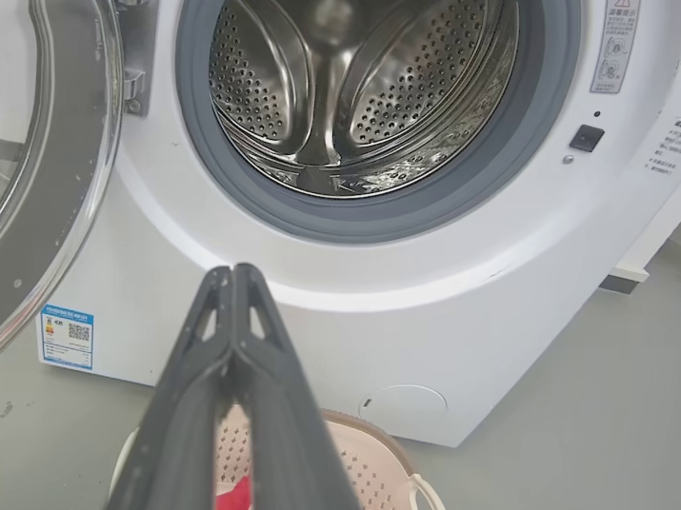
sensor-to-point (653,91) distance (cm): 44
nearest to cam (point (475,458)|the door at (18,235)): door at (18,235)
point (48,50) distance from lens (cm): 24
